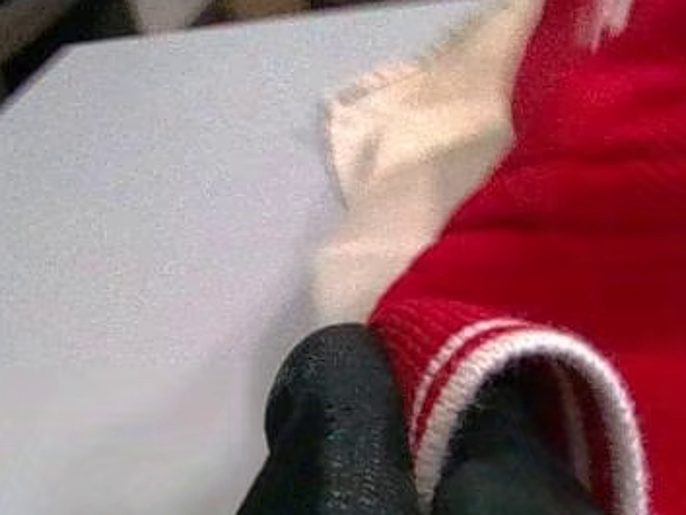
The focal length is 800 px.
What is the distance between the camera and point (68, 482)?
10.21 inches

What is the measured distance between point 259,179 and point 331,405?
339 millimetres

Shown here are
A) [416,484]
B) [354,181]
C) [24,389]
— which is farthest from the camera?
[354,181]

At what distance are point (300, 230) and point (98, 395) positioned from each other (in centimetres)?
11.7

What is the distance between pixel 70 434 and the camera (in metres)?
0.278

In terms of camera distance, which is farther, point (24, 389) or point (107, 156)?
point (107, 156)

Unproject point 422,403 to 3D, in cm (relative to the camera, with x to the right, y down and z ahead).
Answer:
(0.7, 1.3, 6.9)

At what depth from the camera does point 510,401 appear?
70mm

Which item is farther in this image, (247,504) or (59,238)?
(59,238)

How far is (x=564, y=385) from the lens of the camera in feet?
0.245

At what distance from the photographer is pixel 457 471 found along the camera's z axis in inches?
2.49

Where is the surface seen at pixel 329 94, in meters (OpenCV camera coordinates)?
(-0.008, -0.092, 0.453)

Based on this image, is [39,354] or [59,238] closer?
[39,354]

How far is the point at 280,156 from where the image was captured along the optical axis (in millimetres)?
420

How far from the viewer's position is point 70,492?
255 mm

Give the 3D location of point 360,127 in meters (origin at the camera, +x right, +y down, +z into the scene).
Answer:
(0.009, -0.066, 0.412)

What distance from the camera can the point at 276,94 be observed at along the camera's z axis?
1.586 feet

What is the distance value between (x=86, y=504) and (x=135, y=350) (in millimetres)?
74

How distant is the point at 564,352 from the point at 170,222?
0.334 m

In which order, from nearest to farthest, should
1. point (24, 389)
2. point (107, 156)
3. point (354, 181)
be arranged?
point (24, 389), point (354, 181), point (107, 156)

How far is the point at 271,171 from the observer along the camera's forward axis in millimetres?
408

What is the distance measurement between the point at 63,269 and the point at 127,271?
3.6cm

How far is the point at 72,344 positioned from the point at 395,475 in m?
0.283
